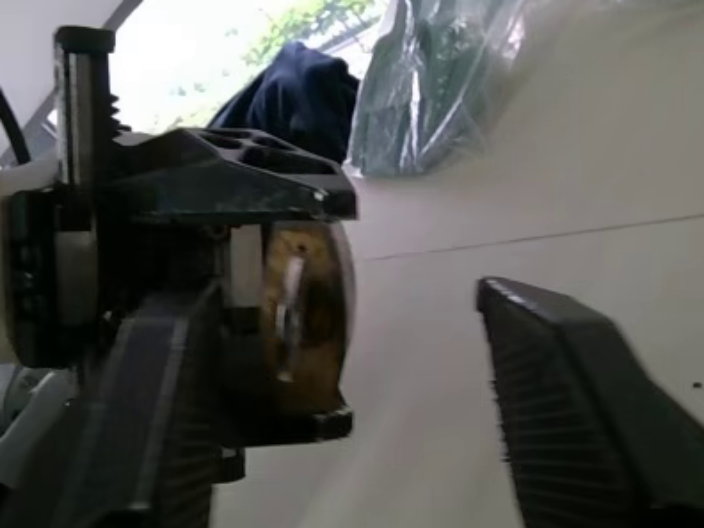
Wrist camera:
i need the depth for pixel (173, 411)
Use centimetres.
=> 7 centimetres
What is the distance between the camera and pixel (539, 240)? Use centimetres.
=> 40 centimetres
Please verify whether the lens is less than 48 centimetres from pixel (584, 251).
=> yes
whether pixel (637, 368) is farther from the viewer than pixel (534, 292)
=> no
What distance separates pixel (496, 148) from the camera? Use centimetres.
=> 51 centimetres
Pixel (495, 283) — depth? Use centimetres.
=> 10 centimetres
